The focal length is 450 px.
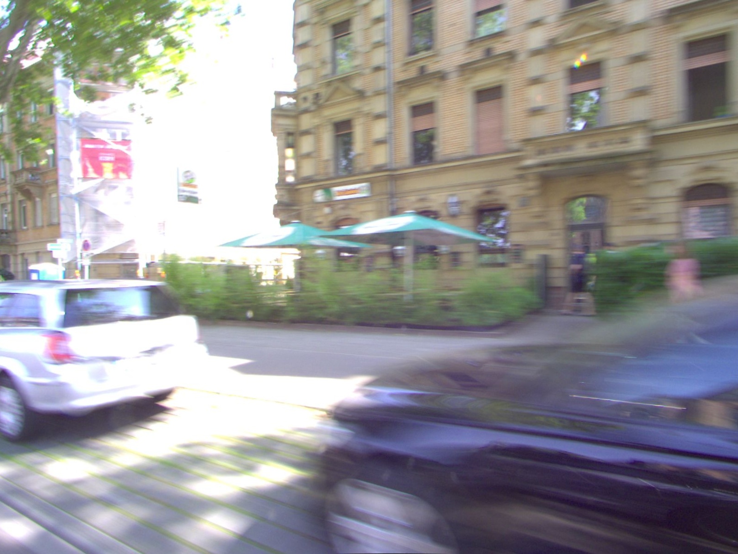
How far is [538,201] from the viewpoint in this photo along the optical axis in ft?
46.2

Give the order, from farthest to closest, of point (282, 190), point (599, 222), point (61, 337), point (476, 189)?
1. point (282, 190)
2. point (476, 189)
3. point (599, 222)
4. point (61, 337)

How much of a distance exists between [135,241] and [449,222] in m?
21.6

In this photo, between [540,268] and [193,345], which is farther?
[540,268]

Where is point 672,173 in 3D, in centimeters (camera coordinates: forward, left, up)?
(1230, -847, 277)

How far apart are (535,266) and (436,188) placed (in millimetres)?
4466

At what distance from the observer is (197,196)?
1551 cm

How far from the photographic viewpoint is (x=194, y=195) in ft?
50.6

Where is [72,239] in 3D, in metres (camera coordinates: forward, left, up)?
(23.04, 14.56, 1.74)

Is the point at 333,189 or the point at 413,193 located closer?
the point at 413,193

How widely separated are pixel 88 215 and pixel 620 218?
26.5 metres

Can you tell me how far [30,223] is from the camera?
33.6 m

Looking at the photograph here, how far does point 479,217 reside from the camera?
15.9m

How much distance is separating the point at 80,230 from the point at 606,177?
26.4m

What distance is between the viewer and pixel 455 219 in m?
15.8

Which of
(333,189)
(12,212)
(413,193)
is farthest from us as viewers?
(12,212)

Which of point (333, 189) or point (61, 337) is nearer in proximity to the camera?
point (61, 337)

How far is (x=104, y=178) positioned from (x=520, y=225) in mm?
23077

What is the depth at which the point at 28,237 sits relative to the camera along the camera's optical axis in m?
33.7

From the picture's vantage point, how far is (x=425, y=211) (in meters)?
16.8

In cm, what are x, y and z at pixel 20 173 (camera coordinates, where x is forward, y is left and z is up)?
(3226, 2375, 677)

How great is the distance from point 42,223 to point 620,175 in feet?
119

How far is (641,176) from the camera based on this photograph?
11.9 metres
